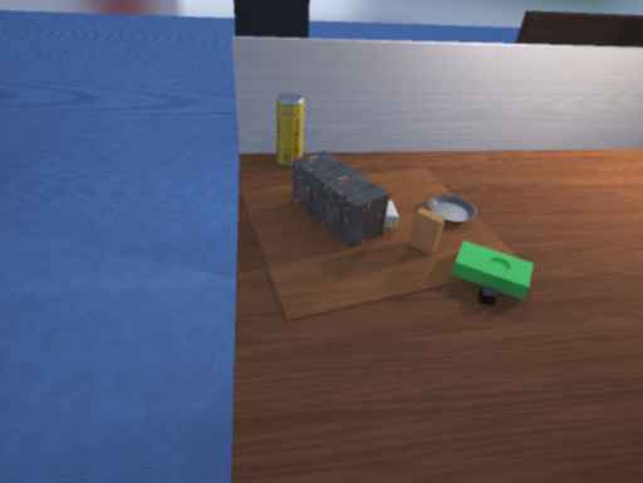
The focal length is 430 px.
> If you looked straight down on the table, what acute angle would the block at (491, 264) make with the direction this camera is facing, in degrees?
~66 degrees.
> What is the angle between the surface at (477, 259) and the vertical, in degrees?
~90 degrees.
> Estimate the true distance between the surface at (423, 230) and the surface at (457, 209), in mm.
~148mm.
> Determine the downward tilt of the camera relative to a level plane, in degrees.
~39 degrees.
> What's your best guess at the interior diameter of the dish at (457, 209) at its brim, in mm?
~80mm.
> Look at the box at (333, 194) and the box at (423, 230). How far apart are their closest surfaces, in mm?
~45mm.
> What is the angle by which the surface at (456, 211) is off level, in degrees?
~1 degree.
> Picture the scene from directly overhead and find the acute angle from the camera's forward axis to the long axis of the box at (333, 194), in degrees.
~40 degrees.
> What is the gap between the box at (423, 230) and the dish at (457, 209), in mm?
~69mm.
